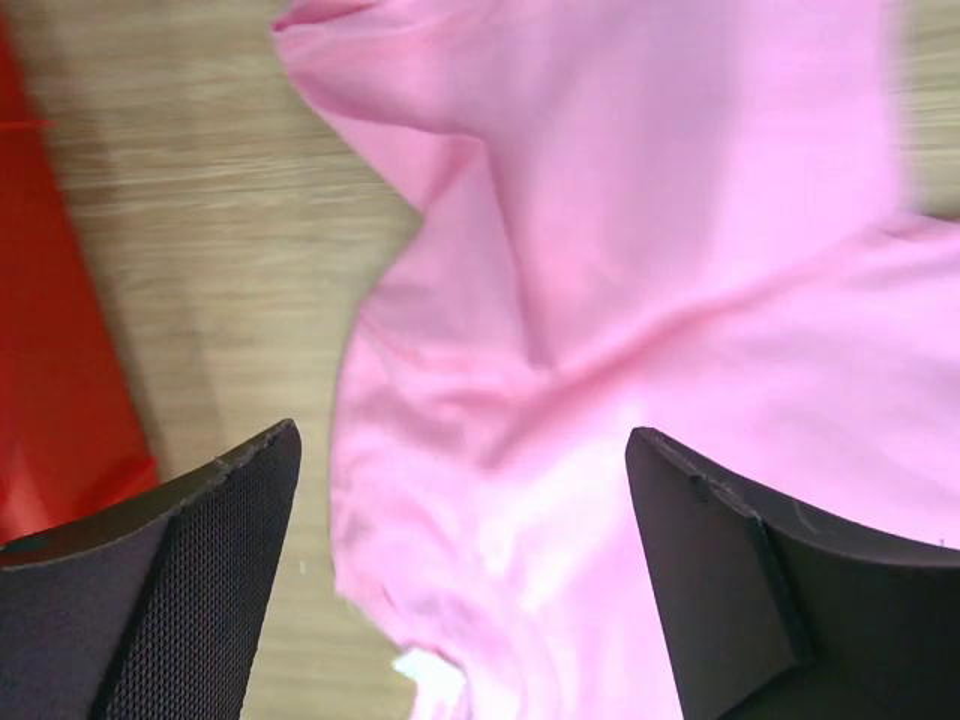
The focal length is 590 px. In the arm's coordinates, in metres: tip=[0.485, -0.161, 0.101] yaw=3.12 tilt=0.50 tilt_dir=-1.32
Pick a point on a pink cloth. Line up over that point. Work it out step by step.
Pink cloth: pixel (671, 240)
Going straight down, the gripper lands at: (502, 321)
Offset right in the image ≈ 0.059 m
Offset up in the image ≈ 0.034 m
Image right, in the arm's axes = (cos(yaw), sin(yaw)) = (cos(3.12), sin(3.12)) = (-1.000, 0.022)
Image up, in the arm's axes = (-sin(yaw), cos(yaw)) = (-0.022, -1.000)
Move = offset right × image right + offset up × image up = 0.059 × (-1.000, 0.022) + 0.034 × (-0.022, -1.000) = (-0.060, -0.033) m
Goal = tip + move = (0.485, -0.161) + (-0.060, -0.033) = (0.425, -0.194) m
Distance to move = √((-0.060)² + (-0.033)²) = 0.068 m
Lined up before moving (within 0.02 m)? 0.068 ≥ 0.02, so no
